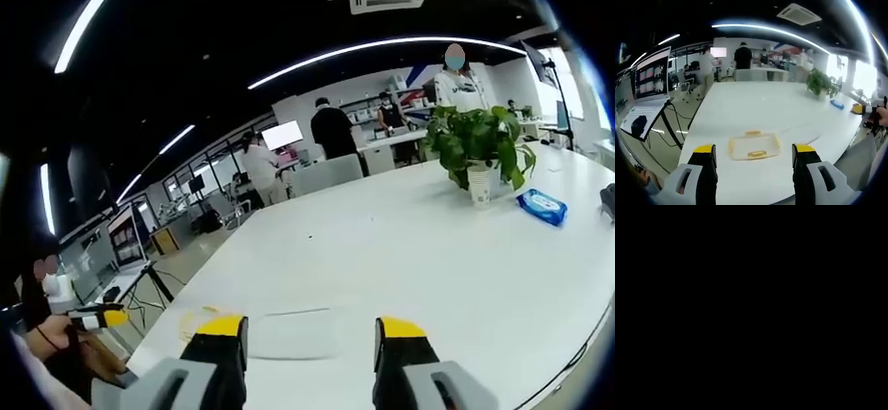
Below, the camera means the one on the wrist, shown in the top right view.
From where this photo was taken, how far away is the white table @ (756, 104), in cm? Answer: 61.4 centimeters or so.
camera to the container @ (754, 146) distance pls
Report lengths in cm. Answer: 31.4 centimeters, roughly.
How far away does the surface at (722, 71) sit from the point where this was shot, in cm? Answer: Estimated at 338.6 centimeters.
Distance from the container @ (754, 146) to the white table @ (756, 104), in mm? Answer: I get 335 millimeters.
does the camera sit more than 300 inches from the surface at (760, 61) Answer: No
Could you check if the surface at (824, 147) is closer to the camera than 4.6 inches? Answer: No
